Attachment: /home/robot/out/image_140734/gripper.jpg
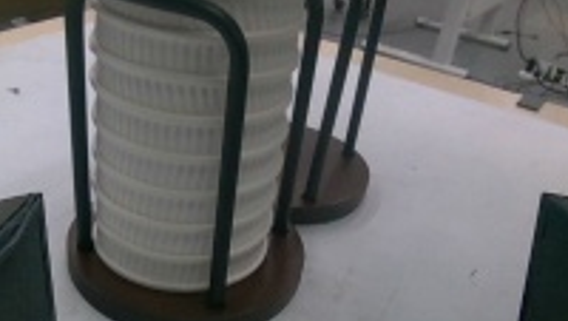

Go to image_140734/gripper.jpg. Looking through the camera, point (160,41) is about 199 millimetres away.
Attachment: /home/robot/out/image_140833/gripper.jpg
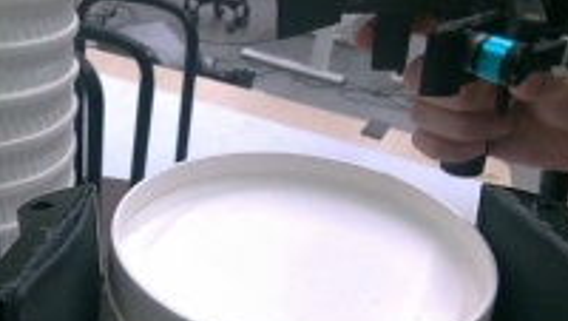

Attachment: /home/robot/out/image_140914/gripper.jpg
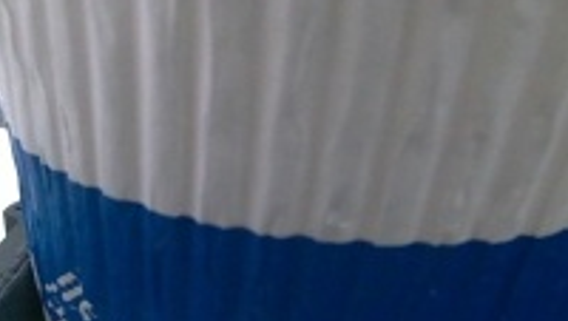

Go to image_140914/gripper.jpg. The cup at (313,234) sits 53 millimetres from the camera.
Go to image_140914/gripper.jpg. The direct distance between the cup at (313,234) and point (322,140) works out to 9 millimetres.
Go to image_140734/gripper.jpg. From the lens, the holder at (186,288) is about 243 millimetres away.
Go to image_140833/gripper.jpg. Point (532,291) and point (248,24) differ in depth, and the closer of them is point (532,291).
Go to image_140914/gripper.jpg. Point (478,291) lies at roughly 57 millimetres from the camera.
